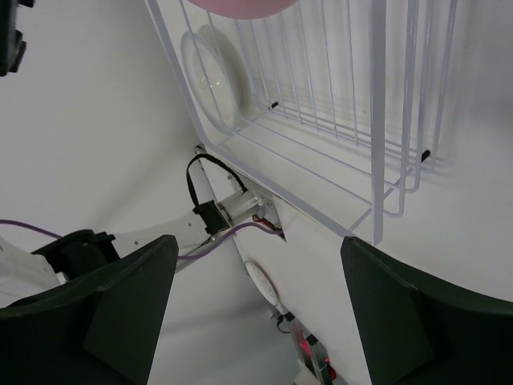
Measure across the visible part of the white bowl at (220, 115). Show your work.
Physical span ~ 17.3 cm
Edge pixels: (188, 31), (236, 126)
Span in the image = sqrt((236 - 188)**2 + (126 - 31)**2) = 106 px
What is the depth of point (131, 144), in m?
0.894
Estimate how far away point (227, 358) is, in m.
1.514
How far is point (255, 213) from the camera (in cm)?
73.3
